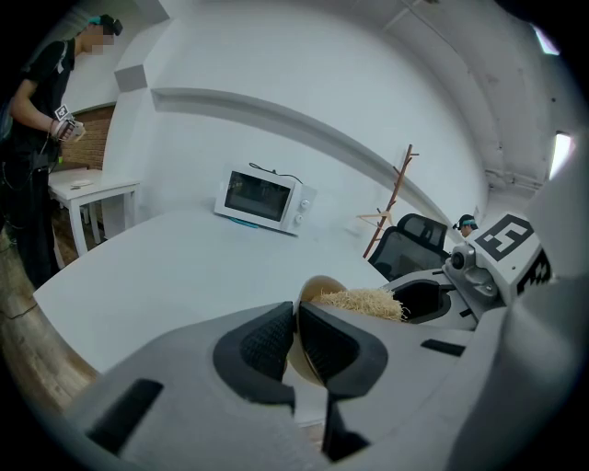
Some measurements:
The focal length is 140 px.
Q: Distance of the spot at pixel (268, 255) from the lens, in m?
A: 0.45
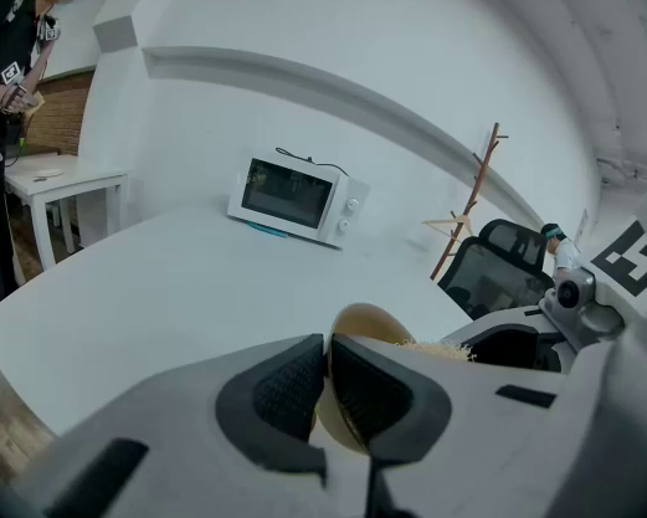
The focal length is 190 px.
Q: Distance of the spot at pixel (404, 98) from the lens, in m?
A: 0.72
